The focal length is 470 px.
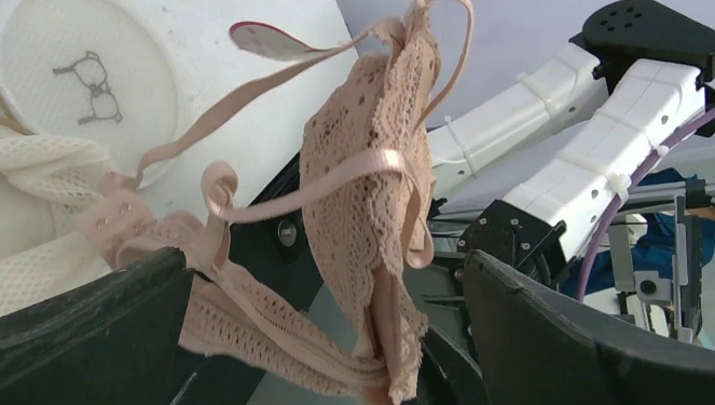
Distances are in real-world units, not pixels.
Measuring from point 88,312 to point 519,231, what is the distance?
31.9 cm

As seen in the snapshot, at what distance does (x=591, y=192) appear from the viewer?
1.202 ft

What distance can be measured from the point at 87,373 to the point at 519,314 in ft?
0.294

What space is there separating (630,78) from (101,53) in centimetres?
43.4

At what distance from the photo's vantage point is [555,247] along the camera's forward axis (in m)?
0.363

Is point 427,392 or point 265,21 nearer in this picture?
point 427,392

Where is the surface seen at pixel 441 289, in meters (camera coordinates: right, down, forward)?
(0.043, 0.045, 0.240)

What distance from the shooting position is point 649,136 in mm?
376

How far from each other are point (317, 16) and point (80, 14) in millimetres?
339

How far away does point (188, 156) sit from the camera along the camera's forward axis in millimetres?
418

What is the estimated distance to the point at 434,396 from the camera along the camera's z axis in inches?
9.40

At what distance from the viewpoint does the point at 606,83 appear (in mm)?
448

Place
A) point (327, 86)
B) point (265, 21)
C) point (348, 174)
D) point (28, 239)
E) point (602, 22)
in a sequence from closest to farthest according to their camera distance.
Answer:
point (348, 174)
point (28, 239)
point (602, 22)
point (265, 21)
point (327, 86)

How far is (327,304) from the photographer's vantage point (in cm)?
54.9

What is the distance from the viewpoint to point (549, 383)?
0.286 ft

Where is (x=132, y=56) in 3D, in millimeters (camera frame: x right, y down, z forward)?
(-188, -121, 380)

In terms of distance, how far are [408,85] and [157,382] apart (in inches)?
4.25

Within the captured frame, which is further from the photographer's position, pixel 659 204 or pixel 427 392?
pixel 659 204

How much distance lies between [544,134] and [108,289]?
442mm

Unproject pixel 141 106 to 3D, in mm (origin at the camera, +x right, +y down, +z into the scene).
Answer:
(-180, -80, 382)

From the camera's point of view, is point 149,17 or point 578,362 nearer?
point 578,362

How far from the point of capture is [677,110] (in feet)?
1.256

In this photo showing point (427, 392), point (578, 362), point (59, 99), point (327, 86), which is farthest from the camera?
point (327, 86)
